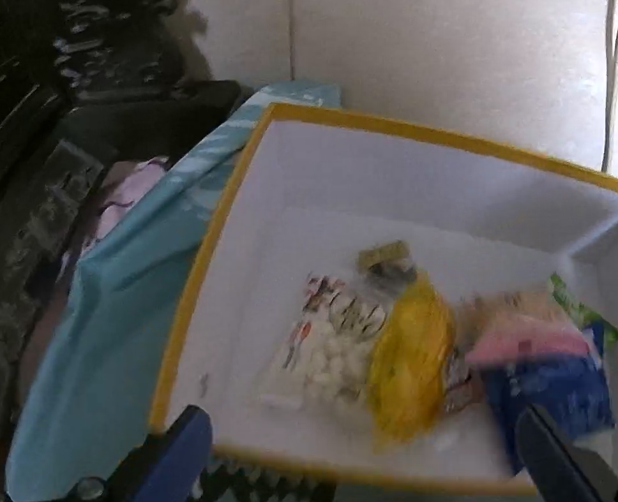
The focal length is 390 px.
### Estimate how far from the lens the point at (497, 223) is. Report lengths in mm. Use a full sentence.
The camera is separated from the point at (497, 223) by 318 millimeters.

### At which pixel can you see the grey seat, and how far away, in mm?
There isn't a grey seat in this view.

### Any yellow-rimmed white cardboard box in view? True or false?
True.

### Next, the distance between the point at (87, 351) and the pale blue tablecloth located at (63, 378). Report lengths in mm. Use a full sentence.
The point at (87, 351) and the pale blue tablecloth located at (63, 378) sit about 33 millimeters from each other.

